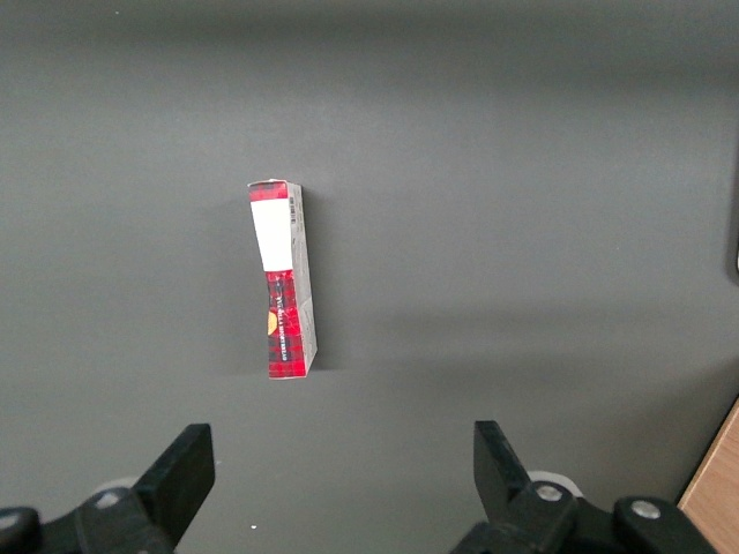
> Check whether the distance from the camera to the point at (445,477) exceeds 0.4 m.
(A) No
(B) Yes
B
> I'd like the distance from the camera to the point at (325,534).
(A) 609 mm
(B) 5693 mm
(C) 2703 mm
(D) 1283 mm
A
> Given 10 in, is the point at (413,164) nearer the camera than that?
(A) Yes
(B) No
B
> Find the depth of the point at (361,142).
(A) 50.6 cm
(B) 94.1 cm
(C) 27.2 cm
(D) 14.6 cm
A
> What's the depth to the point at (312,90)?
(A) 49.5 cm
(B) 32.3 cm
A
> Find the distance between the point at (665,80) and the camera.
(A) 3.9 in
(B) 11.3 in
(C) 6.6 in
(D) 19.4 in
D
